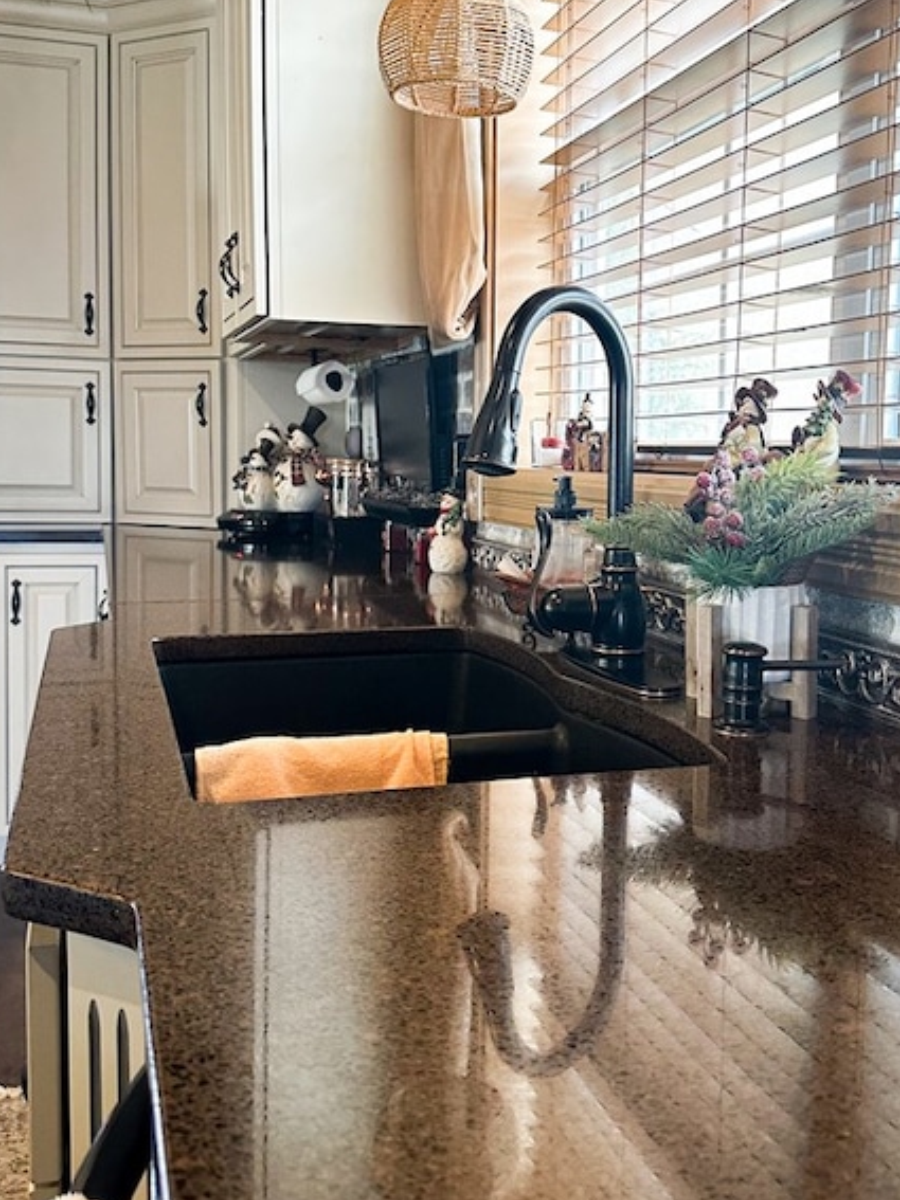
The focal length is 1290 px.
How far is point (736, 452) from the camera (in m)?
1.196
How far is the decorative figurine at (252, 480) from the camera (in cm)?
330.3
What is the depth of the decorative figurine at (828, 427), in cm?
125.6
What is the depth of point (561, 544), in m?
1.634
